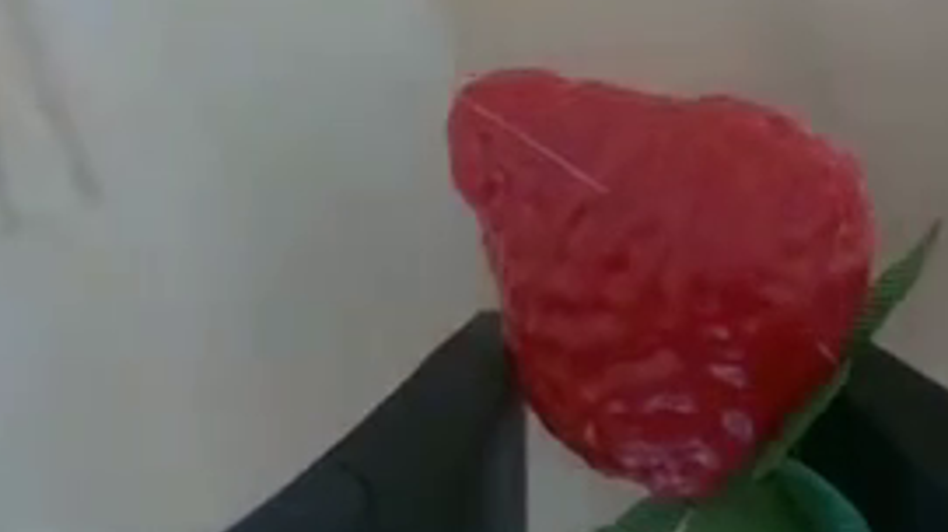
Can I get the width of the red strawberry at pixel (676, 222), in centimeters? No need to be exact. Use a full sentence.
The physical width of the red strawberry at pixel (676, 222) comes out to 3 centimeters.
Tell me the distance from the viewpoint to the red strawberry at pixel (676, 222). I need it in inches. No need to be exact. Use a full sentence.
The red strawberry at pixel (676, 222) lies at roughly 3 inches from the camera.
